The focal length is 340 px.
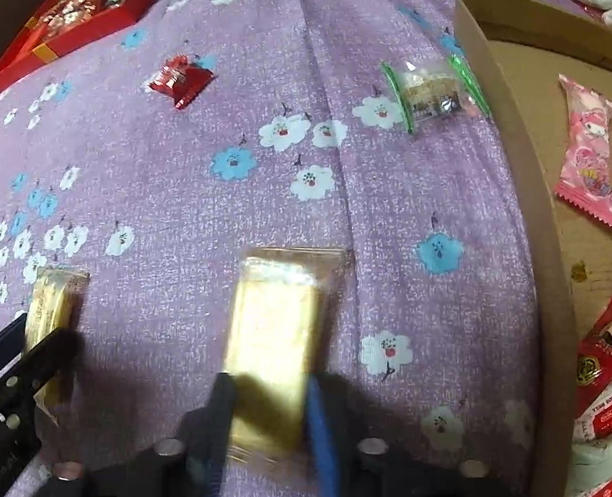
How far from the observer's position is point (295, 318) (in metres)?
0.13

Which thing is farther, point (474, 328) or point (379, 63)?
point (379, 63)

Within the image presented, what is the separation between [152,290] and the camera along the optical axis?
0.494ft

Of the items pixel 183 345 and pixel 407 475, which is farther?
pixel 183 345

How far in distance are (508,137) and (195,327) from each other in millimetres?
170

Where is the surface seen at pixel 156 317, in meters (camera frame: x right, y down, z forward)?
(-0.071, 0.032, 0.146)

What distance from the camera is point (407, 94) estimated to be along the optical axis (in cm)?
14.5

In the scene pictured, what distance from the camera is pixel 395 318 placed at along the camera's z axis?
129 mm

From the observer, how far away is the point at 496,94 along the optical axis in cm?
13.0

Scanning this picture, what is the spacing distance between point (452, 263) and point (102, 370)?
0.18m

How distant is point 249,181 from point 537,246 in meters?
0.13

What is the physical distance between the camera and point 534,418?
0.334 ft

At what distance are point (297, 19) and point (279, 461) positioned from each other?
255mm

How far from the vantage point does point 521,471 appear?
0.10 metres

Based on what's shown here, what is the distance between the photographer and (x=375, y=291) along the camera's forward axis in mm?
133

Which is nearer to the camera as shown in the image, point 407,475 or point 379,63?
point 407,475

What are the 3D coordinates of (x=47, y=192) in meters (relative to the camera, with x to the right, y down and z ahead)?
(-0.187, -0.050, 0.190)
